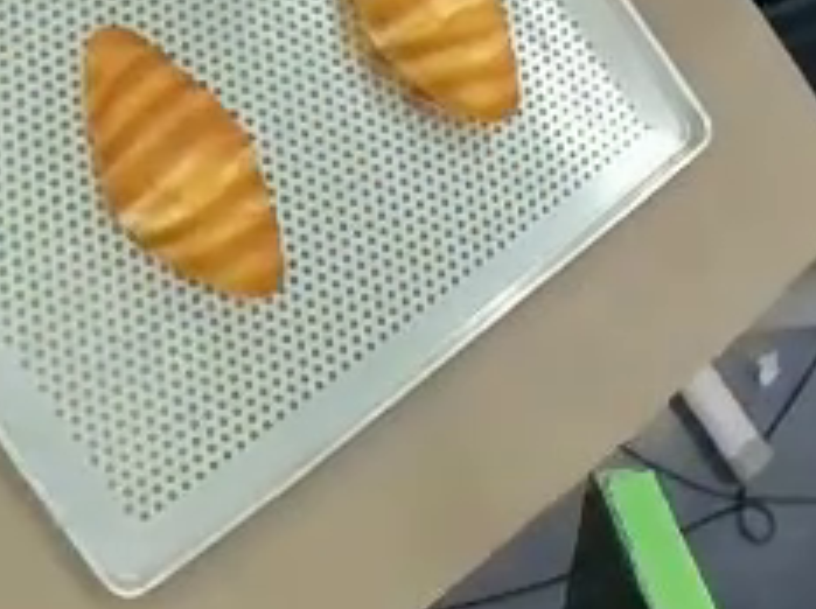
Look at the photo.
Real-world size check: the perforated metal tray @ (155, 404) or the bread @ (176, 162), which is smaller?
the bread
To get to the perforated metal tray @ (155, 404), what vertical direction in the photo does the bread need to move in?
down
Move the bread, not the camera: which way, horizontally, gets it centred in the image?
right
